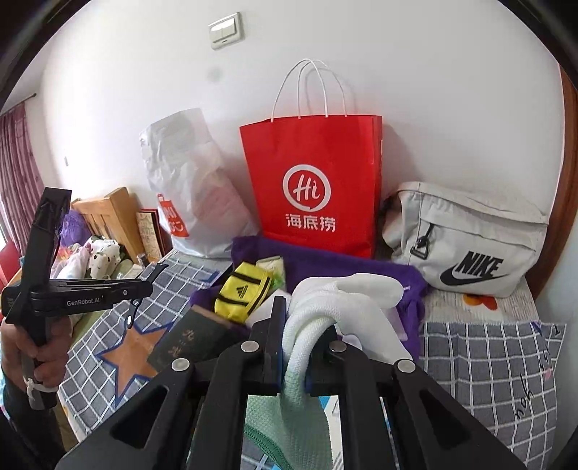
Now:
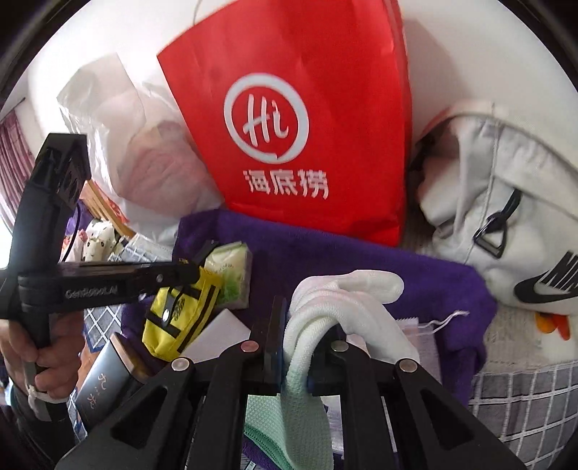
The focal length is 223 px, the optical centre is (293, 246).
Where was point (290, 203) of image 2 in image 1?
[311, 234]
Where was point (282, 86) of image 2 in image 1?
[320, 173]
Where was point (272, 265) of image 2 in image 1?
[298, 270]
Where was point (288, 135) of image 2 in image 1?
[318, 198]
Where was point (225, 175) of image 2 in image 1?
[271, 214]
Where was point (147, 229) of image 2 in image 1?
[200, 244]
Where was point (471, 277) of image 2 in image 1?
[411, 271]
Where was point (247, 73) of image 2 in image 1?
[302, 162]
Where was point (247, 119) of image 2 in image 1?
[297, 186]
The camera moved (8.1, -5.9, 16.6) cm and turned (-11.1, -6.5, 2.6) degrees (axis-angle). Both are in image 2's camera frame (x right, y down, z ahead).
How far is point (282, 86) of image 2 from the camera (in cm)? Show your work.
In image 1: (320, 173)
Lens distortion: too large to triangulate
Depth by eye: about 13.6 cm
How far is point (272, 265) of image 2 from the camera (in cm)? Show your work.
In image 1: (298, 270)
Lens distortion: small
Corrected for the turn = (298, 270) rotated by (11.1, 6.5, -2.6) degrees = (324, 226)
Disparity in x = 324 - 272 = 52 px
Pixels from centre = 324 - 293 = 31 px
Depth = (focal length * move right - pixels from centre * move ahead) / disparity = (223 * 8.1 - 31 * 16.6) / 52 = (1806.3 - 514.6) / 52 = 1291.7 / 52 = 24.8 cm
